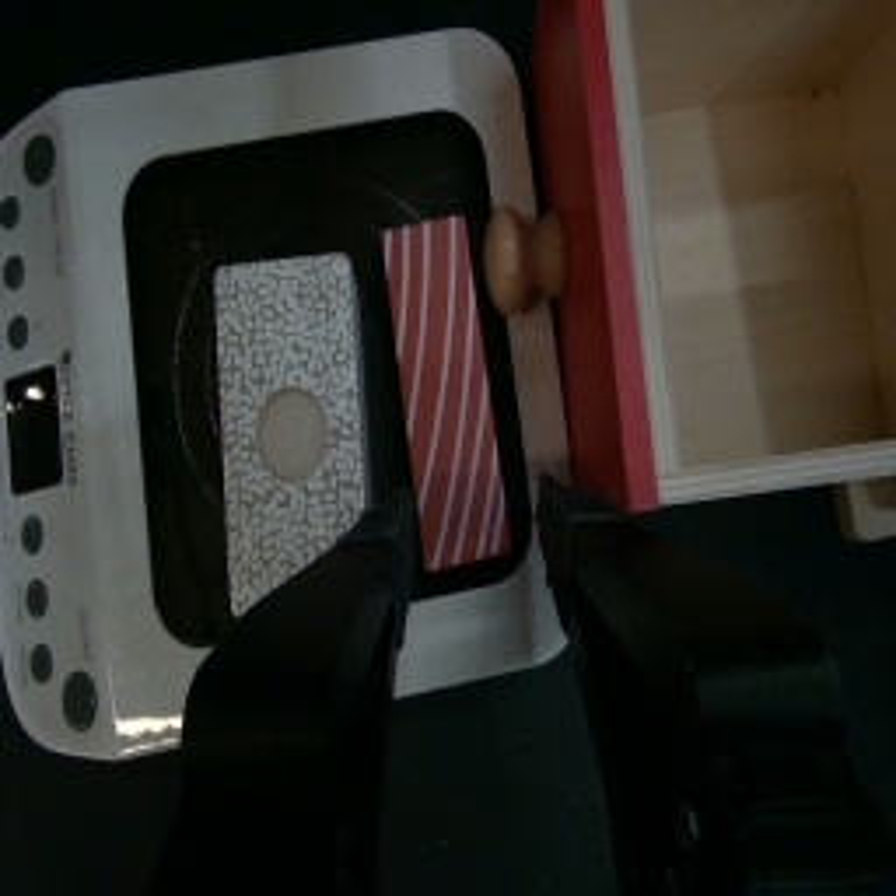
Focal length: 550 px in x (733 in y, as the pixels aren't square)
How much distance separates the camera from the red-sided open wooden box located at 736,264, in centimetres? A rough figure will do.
From the viewpoint of this photo, the red-sided open wooden box located at 736,264 is 20 centimetres away.
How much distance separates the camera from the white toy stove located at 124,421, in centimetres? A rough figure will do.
From the viewpoint of this photo, the white toy stove located at 124,421 is 17 centimetres away.
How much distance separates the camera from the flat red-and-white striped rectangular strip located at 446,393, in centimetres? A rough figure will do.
From the viewpoint of this photo, the flat red-and-white striped rectangular strip located at 446,393 is 16 centimetres away.
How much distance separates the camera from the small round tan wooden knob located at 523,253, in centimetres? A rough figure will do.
From the viewpoint of this photo, the small round tan wooden knob located at 523,253 is 16 centimetres away.
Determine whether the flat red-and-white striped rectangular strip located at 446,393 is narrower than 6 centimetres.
yes
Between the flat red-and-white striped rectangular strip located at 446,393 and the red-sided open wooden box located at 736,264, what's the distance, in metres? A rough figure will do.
Measured in 3D, the distance from the flat red-and-white striped rectangular strip located at 446,393 to the red-sided open wooden box located at 736,264 is 0.12 metres.
